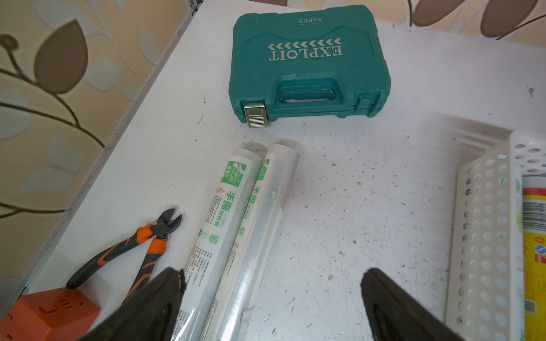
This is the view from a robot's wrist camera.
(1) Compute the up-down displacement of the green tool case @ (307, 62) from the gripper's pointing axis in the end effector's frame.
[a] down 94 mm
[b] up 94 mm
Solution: [b] up 94 mm
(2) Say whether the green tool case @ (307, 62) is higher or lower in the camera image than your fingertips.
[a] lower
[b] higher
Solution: [b] higher
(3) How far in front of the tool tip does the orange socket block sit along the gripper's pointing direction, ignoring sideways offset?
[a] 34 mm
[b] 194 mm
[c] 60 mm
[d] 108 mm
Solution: [c] 60 mm
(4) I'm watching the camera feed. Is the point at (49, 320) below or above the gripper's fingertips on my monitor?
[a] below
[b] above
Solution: [a] below
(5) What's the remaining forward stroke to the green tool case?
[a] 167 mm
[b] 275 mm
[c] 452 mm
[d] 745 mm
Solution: [b] 275 mm
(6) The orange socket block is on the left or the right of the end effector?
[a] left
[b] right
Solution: [a] left
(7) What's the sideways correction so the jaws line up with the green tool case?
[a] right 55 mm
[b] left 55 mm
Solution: [a] right 55 mm
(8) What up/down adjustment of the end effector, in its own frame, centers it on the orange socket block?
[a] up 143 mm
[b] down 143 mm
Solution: [b] down 143 mm
